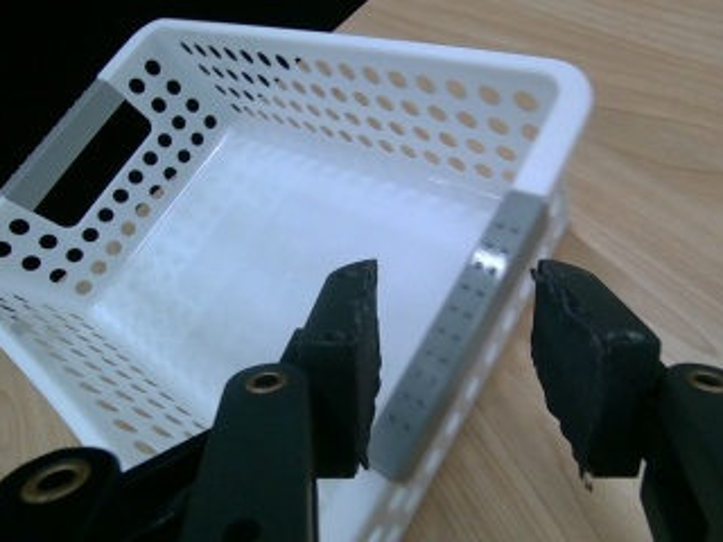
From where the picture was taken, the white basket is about 26.4 centimetres away.
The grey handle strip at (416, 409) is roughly 1.2 centimetres across.
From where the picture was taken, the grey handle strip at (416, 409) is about 11.7 centimetres away.
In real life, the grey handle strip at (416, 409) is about 7.9 centimetres long.
